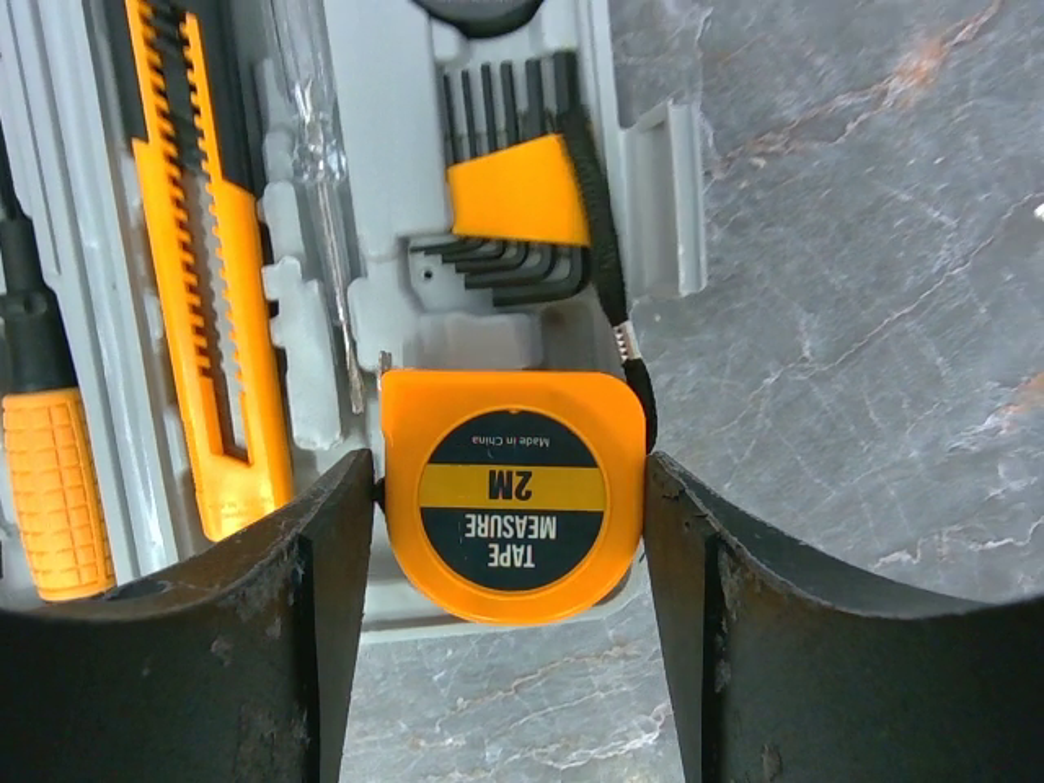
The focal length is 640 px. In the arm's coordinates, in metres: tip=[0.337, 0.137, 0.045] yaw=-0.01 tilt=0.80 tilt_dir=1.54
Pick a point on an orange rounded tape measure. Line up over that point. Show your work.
Orange rounded tape measure: at (516, 472)
Spot straight below the gripper: (510, 469)
Gap right in the image ≈ 0.001 m
Gap up in the image ≈ 0.002 m
Image right, in the arm's axes = (cos(yaw), sin(yaw)) = (cos(-0.01), sin(-0.01)) = (1.000, -0.010)
Image up, in the arm's axes = (-sin(yaw), cos(yaw)) = (0.010, 1.000)
Move = gap right × image right + gap up × image up = 0.001 × (1.000, -0.010) + 0.002 × (0.010, 1.000) = (0.001, 0.002) m
Target = tip + move = (0.337, 0.137) + (0.001, 0.002) = (0.338, 0.139) m
Distance to move = √(0.001² + 0.002²) = 0.002 m
Lined up to begin with (within 0.02 m)? 0.002 < 0.02, so yes
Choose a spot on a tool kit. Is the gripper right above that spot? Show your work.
Tool kit: at (310, 232)
Spot straight below the gripper: (510, 469)
Gap right in the image ≈ -0.049 m
Gap up in the image ≈ 0.057 m
Image right, in the arm's axes = (cos(yaw), sin(yaw)) = (cos(-0.01), sin(-0.01)) = (1.000, -0.010)
Image up, in the arm's axes = (-sin(yaw), cos(yaw)) = (0.010, 1.000)
Move = gap right × image right + gap up × image up = -0.049 × (1.000, -0.010) + 0.057 × (0.010, 1.000) = (-0.048, 0.057) m
Target = tip + move = (0.337, 0.137) + (-0.048, 0.057) = (0.289, 0.194) m
Distance to move = √((-0.048)² + 0.057²) = 0.075 m
Lined up (within 0.02 m)? 0.075 ≥ 0.02, so no
